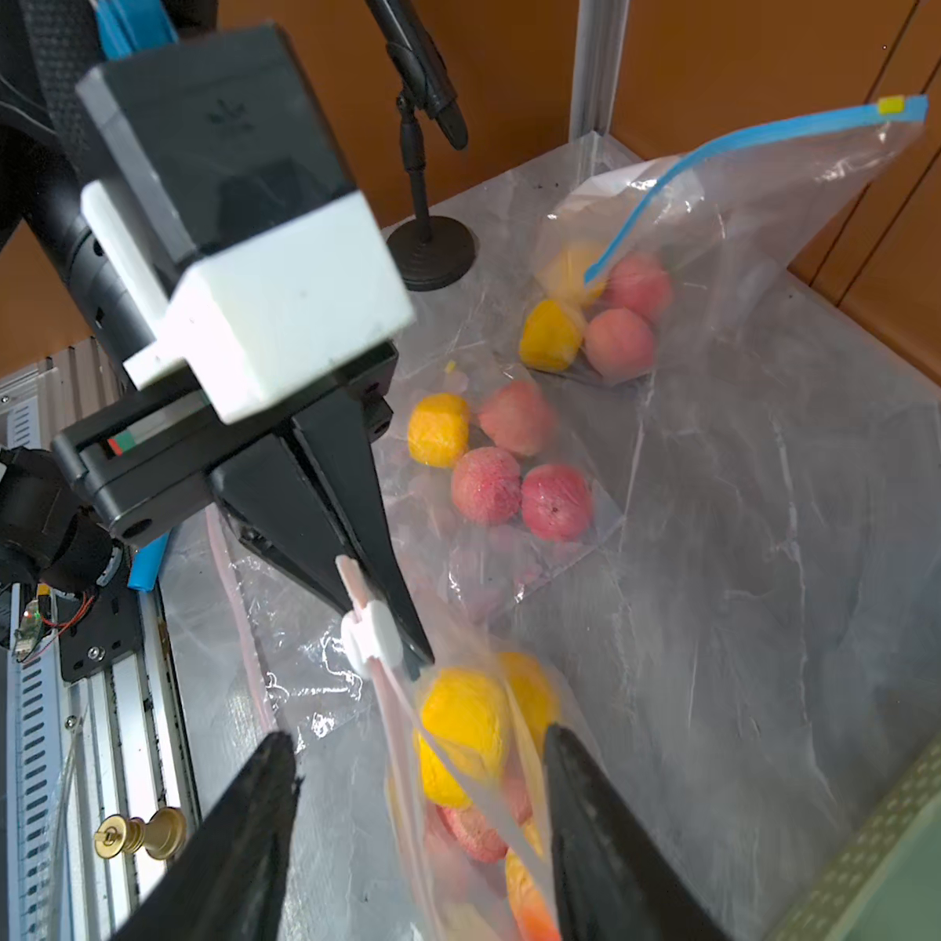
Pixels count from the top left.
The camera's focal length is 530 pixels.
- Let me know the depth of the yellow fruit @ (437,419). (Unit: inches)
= 18.7
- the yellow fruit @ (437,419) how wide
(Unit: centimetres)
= 5.6
